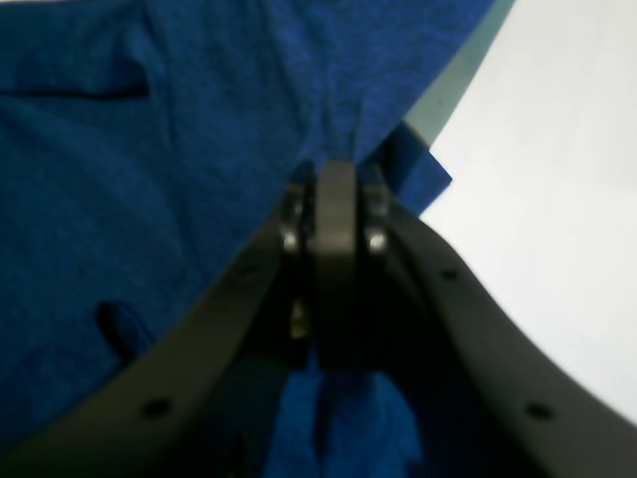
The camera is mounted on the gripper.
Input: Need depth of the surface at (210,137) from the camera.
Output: Roughly 160 mm.
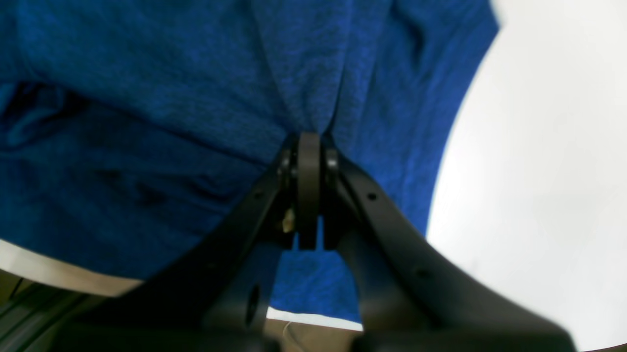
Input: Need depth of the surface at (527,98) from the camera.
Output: Roughly 147 mm.
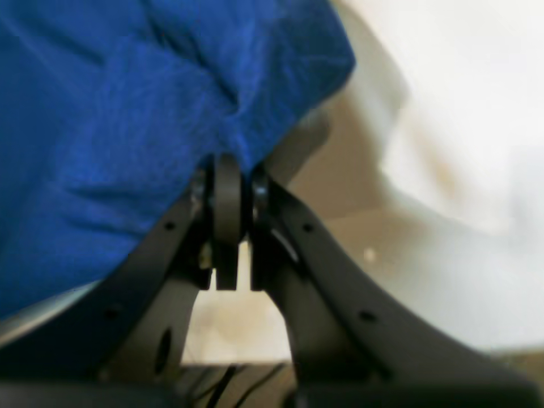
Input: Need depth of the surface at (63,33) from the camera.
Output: Roughly 182 mm.
